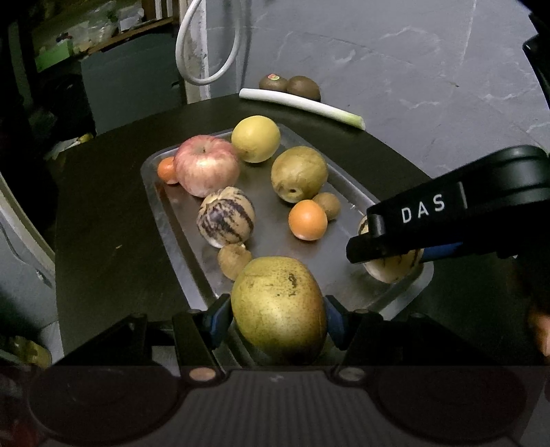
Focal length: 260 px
which farther the spot at (x=184, y=371) or the spot at (x=292, y=74) - the spot at (x=292, y=74)
the spot at (x=209, y=138) range from camera - 23.4 cm
estimated depth of the spot at (x=297, y=88) - 41.1 cm
viewer distance to the spot at (x=314, y=117) - 40.3 cm
sensor-to-spot at (x=82, y=194) distance - 25.9 cm
camera-to-spot at (x=265, y=240) distance - 22.8 cm
